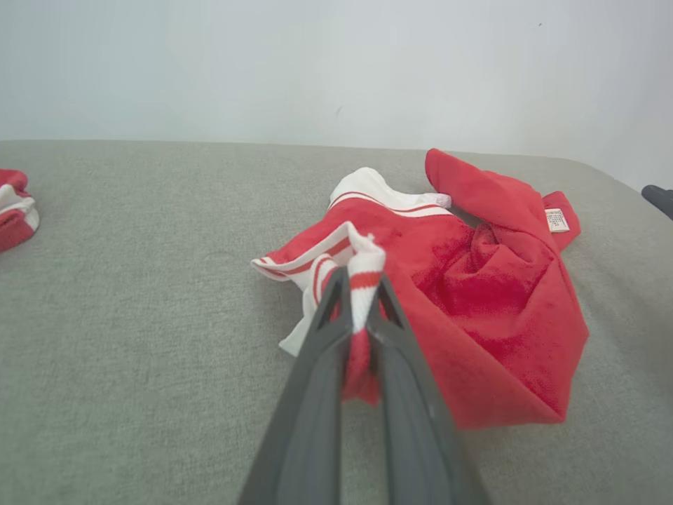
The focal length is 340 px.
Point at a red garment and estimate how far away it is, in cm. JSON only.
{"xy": [480, 279], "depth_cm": 22.6}
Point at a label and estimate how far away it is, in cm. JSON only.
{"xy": [558, 216], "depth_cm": 34.2}
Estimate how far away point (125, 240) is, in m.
0.24
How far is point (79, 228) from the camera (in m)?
0.25
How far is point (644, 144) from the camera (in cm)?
93.7
